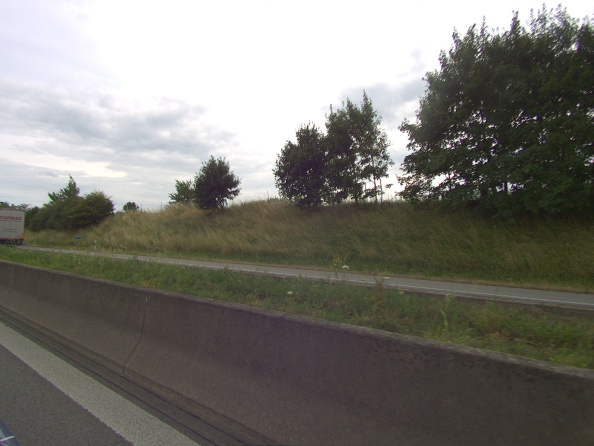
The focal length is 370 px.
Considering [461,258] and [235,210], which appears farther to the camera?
[235,210]

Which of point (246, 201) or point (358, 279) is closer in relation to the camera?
point (358, 279)

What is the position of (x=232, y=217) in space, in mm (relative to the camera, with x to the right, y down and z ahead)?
(-6085, -534, 34283)

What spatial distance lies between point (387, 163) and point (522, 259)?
34.6 ft

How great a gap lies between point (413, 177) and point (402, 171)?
741 millimetres

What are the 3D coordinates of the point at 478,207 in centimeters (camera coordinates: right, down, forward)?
(995, -85, 2114)

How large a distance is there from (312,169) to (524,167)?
44.7 ft

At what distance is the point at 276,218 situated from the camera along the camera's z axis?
99.7 feet

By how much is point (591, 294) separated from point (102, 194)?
58.4m

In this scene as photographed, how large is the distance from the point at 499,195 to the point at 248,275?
1353 cm

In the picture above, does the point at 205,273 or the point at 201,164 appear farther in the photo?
the point at 201,164

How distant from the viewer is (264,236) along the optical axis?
27.6 m

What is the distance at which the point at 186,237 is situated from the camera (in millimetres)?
33863

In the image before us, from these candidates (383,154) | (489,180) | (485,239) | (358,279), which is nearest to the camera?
(358,279)

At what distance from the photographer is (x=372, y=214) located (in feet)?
84.9

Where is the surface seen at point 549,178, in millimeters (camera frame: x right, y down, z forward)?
(11083, -1924, 17201)

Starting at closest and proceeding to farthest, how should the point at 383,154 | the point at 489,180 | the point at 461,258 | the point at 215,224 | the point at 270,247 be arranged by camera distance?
1. the point at 461,258
2. the point at 489,180
3. the point at 383,154
4. the point at 270,247
5. the point at 215,224

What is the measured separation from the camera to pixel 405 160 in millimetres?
22415

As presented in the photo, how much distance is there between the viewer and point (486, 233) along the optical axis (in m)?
19.6

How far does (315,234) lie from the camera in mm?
25430

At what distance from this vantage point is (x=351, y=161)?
2522 centimetres

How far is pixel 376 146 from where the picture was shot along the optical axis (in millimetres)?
24264

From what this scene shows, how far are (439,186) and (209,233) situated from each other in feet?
63.5
